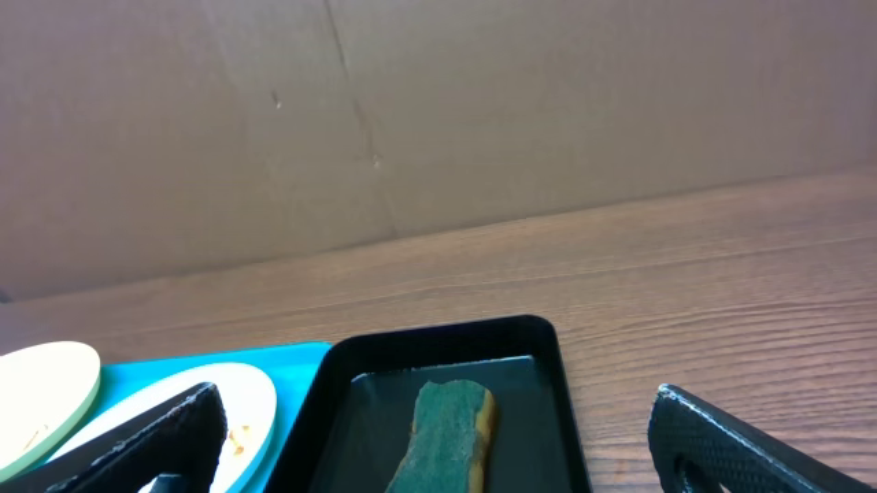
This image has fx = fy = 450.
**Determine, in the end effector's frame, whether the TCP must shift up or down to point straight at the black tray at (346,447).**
down

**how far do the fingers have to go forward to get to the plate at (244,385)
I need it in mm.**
229 millimeters

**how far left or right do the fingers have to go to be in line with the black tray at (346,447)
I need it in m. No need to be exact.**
left by 0.07 meters

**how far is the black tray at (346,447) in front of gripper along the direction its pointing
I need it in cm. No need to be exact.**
16 centimeters

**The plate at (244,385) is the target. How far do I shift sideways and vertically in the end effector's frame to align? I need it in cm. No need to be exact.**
left by 17 centimeters and down by 20 centimeters

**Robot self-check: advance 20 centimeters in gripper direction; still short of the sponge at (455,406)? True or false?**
false

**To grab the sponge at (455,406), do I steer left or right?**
right

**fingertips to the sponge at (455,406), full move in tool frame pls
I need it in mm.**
right by 13 millimeters, down by 153 millimeters and forward by 156 millimeters

